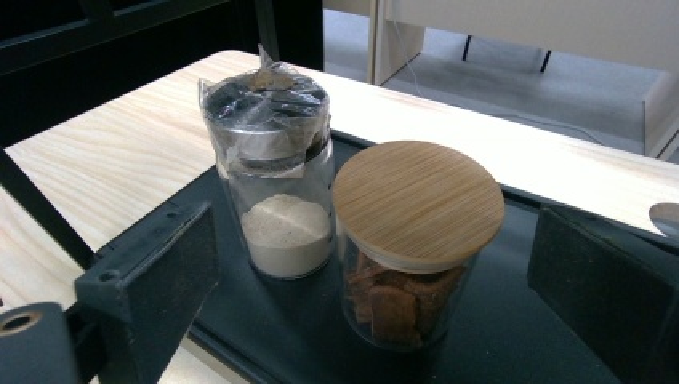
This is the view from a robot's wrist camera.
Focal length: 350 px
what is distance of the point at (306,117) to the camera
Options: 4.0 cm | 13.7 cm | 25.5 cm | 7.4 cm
13.7 cm

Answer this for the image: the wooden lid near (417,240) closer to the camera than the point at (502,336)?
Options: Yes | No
Yes

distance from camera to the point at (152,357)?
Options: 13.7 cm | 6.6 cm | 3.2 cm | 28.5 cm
6.6 cm

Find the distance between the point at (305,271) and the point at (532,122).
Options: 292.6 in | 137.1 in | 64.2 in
64.2 in

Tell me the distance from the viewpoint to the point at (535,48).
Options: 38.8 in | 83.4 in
83.4 in

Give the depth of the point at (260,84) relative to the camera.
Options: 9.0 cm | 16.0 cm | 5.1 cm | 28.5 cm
16.0 cm

